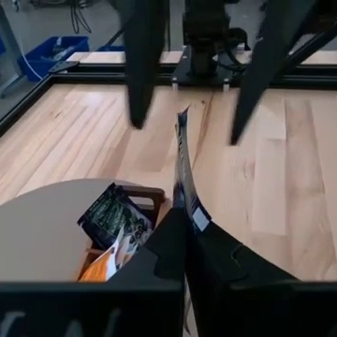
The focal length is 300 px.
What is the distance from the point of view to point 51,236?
39.3cm

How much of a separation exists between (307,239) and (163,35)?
12.35 inches

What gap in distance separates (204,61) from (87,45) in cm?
251.9

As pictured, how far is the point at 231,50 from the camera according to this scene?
28.18 inches

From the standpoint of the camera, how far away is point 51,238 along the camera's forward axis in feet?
1.286

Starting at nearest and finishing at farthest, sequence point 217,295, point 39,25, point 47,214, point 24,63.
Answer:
point 217,295
point 47,214
point 24,63
point 39,25

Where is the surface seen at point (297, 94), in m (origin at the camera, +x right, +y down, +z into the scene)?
(0.249, -0.142, 0.593)

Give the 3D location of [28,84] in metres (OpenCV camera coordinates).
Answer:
(-1.259, -0.753, 2.670)

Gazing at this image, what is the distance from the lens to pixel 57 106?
0.648 metres

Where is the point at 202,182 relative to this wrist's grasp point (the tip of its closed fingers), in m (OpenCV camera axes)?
(0.043, 0.001, 0.334)

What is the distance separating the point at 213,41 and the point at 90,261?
0.489 meters

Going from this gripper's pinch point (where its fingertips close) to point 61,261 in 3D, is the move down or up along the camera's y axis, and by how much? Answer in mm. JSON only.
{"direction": "down", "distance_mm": 94}

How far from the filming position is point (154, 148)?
0.511 m

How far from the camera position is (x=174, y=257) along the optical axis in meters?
0.069

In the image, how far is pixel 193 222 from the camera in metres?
0.091

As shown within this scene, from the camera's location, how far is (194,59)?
0.629m

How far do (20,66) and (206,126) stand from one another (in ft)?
8.934

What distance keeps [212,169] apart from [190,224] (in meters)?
0.380

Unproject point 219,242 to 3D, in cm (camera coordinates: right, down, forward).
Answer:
(1.3, 1.9, 7.7)

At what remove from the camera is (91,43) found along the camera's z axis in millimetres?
2924

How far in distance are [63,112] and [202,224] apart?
60.3 cm

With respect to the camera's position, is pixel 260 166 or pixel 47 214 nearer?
pixel 47 214

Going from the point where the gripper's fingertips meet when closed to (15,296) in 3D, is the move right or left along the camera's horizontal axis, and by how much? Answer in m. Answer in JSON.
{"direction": "left", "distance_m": 0.023}

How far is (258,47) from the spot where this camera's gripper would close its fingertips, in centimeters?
6.8

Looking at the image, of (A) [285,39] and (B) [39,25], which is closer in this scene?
(A) [285,39]

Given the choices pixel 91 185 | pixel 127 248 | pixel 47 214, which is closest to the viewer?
pixel 127 248
